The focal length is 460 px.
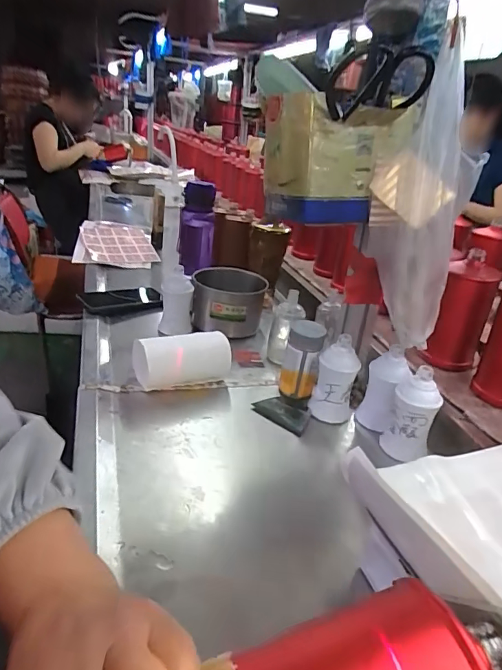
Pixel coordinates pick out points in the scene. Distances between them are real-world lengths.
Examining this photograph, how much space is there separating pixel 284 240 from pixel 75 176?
5.187ft

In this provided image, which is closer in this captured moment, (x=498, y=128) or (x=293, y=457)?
(x=293, y=457)

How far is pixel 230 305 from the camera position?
0.790 meters

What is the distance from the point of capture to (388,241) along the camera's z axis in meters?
0.548

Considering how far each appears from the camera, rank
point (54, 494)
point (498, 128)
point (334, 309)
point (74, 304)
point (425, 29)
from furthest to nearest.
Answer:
point (498, 128) > point (74, 304) > point (334, 309) > point (425, 29) > point (54, 494)

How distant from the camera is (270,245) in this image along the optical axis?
1.007 metres

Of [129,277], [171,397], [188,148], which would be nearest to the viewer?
[171,397]

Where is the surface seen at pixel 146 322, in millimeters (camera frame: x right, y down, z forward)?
(-201, -23, 873)

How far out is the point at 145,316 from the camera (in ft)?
2.853

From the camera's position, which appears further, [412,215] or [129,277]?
[129,277]

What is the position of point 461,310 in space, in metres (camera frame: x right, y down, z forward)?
(0.330, -0.038, 0.715)

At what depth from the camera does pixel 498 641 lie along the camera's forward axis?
246 millimetres

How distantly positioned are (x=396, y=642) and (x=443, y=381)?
559mm

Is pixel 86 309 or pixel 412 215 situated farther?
pixel 86 309

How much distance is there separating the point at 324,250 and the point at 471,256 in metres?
0.519

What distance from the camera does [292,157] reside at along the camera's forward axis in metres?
0.517

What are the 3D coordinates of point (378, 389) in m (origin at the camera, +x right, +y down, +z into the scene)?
(0.174, 0.074, 0.619)

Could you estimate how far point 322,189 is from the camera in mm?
501

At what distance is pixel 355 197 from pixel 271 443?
0.333 m

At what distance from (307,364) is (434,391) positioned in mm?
176

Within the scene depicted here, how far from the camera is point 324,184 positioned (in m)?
0.496

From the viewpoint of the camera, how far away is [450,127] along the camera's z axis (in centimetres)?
50.4

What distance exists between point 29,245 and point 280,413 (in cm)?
142.7
